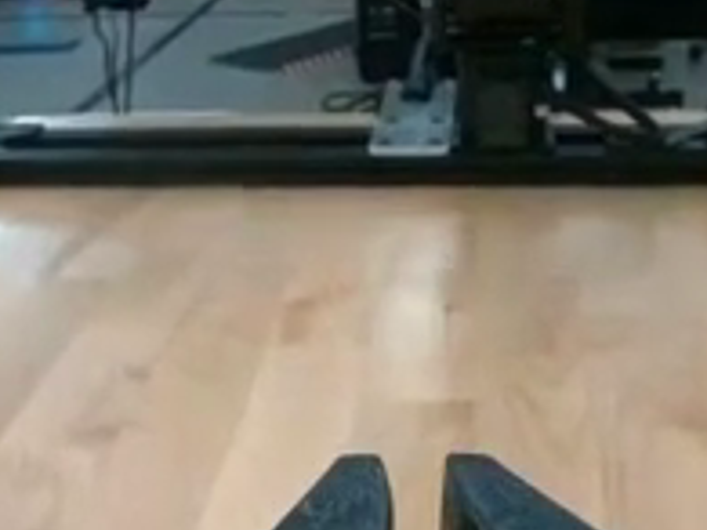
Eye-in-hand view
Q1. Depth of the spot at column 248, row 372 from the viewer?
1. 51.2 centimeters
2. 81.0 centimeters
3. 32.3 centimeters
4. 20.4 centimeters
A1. 1

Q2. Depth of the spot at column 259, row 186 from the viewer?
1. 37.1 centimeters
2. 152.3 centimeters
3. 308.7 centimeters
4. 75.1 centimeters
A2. 4

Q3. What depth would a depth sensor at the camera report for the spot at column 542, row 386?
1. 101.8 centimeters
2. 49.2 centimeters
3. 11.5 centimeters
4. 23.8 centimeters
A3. 2

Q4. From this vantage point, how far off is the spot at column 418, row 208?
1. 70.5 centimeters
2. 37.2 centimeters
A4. 1

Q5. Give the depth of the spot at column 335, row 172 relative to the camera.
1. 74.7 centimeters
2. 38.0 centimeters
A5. 1

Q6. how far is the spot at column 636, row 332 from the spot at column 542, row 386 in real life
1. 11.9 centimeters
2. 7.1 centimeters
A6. 2

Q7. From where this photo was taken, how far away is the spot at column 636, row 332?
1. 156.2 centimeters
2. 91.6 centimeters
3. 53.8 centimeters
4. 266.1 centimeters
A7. 3

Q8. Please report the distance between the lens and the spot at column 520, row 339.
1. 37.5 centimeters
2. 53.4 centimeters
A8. 2

